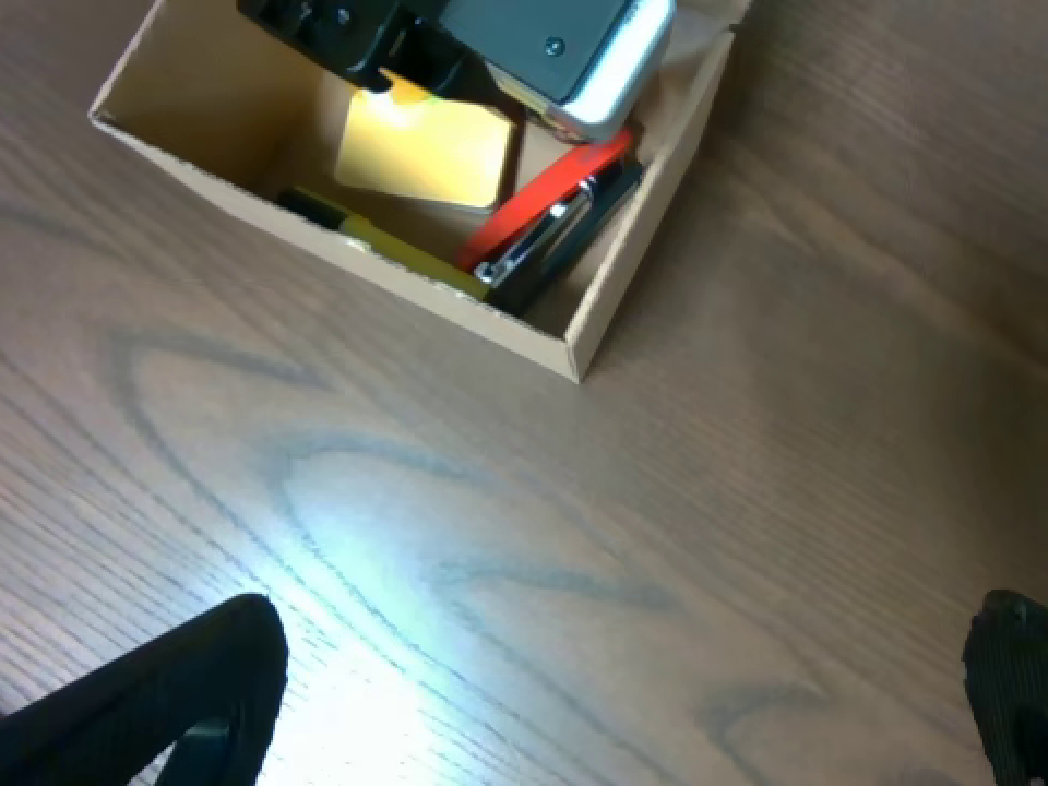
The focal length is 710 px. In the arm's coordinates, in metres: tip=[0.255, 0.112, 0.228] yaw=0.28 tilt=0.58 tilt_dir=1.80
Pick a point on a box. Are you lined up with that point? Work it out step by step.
Box: at (223, 108)
Where the gripper would land: (603, 543)
Error right in the picture: about -0.164 m
Error up in the picture: about 0.185 m
Picture right, in the arm's axes = (cos(yaw), sin(yaw)) = (cos(0.28), sin(0.28)) = (0.961, 0.276)
Picture up, in the arm's axes = (-sin(yaw), cos(yaw)) = (-0.276, 0.961)
Move = error right * picture right + error up * picture up = -0.164 * (0.961, 0.276) + 0.185 * (-0.276, 0.961) = (-0.209, 0.133) m
Target = tip + move = (0.255, 0.112) + (-0.209, 0.133) = (0.046, 0.245) m
Distance to move = sqrt((-0.209)^2 + 0.133^2) = 0.248 m
Lined up (within 0.02 m)? 0.248 >= 0.02, so no
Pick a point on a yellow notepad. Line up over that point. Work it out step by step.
Yellow notepad: at (422, 151)
Where the gripper would land: (603, 543)
Error right in the picture: about -0.088 m
Error up in the picture: about 0.183 m
Picture right, in the arm's axes = (cos(yaw), sin(yaw)) = (cos(0.28), sin(0.28)) = (0.961, 0.276)
Picture up, in the arm's axes = (-sin(yaw), cos(yaw)) = (-0.276, 0.961)
Move = error right * picture right + error up * picture up = -0.088 * (0.961, 0.276) + 0.183 * (-0.276, 0.961) = (-0.135, 0.152) m
Target = tip + move = (0.255, 0.112) + (-0.135, 0.152) = (0.120, 0.264) m
Distance to move = sqrt((-0.135)^2 + 0.152^2) = 0.203 m
Lined up to begin with (within 0.02 m)? 0.203 >= 0.02, so no
